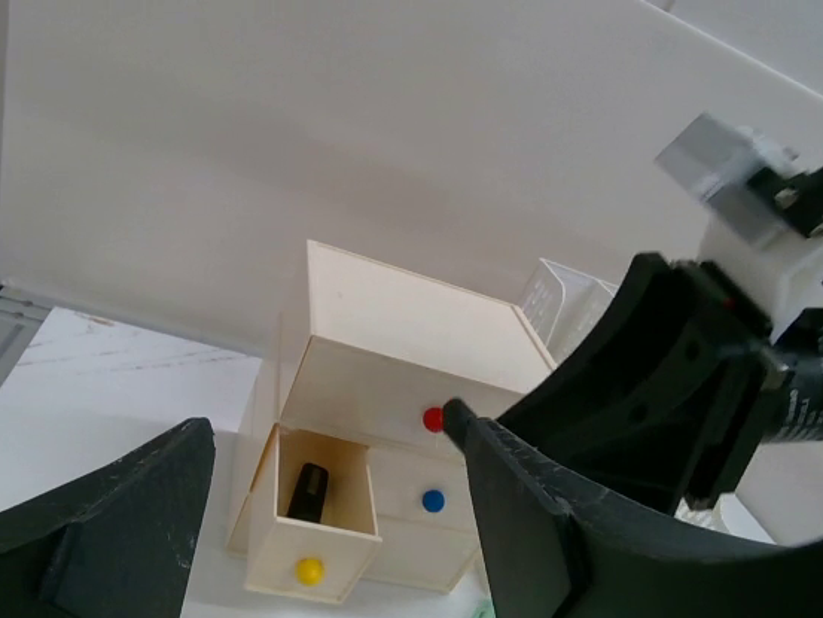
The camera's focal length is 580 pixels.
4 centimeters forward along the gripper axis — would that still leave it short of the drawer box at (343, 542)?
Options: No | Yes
Yes

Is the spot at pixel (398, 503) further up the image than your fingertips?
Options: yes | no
no

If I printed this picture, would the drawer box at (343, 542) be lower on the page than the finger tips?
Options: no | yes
yes

